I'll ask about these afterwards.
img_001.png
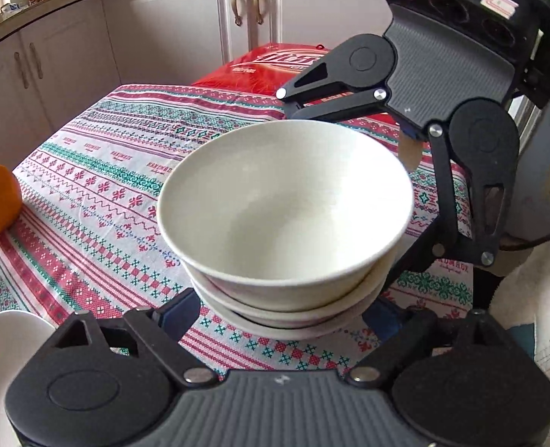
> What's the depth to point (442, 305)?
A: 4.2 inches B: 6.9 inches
B
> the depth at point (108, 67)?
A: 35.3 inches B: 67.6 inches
A
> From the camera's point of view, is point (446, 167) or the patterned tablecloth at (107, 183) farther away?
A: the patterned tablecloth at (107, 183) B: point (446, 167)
A
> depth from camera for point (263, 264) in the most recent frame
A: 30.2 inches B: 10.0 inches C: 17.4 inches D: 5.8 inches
D
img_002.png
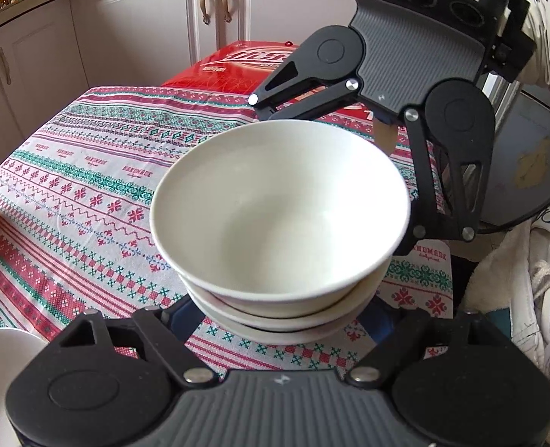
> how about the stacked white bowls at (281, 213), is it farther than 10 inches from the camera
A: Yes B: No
B
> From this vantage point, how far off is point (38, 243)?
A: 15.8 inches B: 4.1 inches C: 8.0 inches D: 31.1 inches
C
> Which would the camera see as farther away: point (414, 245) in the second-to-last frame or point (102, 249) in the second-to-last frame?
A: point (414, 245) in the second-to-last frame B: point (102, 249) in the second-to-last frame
B
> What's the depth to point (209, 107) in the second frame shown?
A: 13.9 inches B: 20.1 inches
A
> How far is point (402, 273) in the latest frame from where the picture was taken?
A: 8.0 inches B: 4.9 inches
A
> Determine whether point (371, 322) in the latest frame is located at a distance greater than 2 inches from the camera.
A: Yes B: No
A
